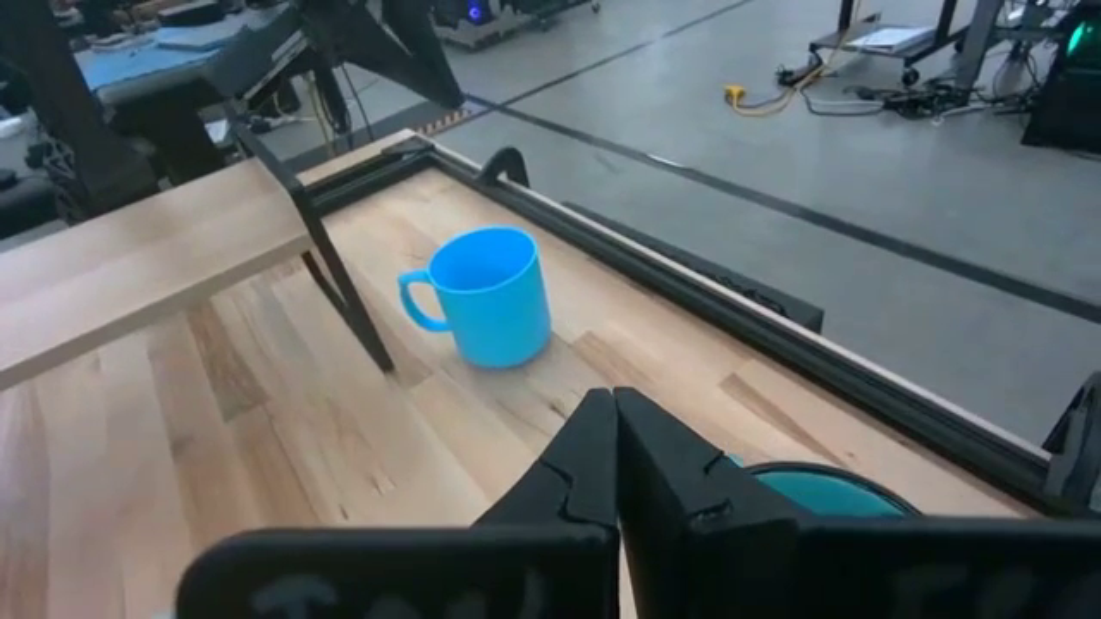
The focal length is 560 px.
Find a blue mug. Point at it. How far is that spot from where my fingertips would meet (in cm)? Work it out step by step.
Where the fingertips would meet: at (606, 406), depth ~ 10.9 cm
Blue mug: at (487, 325), depth ~ 41.9 cm
Ahead = object depth - fingertip depth = 41.9 - 10.9 = 31.0 cm
Right of the fingertips ~ -5.9 cm
Down from the fingertips ~ -0.8 cm
Distance = sqrt(ahead**2 + right**2 + down**2) = sqrt(31.0**2 + (-5.9)**2 + (-0.8)**2) = 31.6 cm
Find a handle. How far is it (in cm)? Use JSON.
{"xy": [410, 277], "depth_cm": 44.6}
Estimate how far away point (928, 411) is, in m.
0.351
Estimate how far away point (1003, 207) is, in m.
1.866
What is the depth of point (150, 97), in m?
0.871
